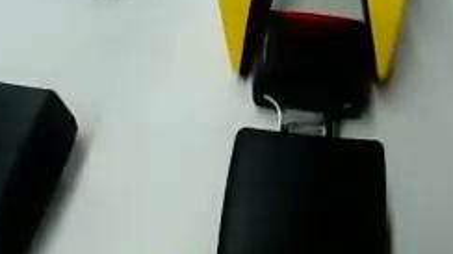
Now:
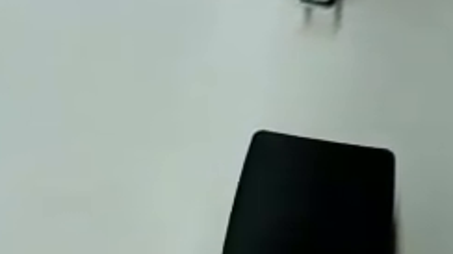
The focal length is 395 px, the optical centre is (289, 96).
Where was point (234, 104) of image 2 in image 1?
[26, 61]
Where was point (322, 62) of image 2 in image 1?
[104, 25]
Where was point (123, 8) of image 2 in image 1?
out of view
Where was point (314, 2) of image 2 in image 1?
out of view
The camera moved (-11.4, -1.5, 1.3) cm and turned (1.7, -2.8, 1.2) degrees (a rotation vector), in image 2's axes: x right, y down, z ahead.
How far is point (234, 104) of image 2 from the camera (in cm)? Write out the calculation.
Same point in image 1: (26, 61)
Lens distortion: too large to triangulate
Depth ≈ 18.1 cm
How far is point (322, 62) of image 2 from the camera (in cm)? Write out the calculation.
Same point in image 1: (104, 25)
Lens distortion: too large to triangulate
Depth ≈ 20.1 cm
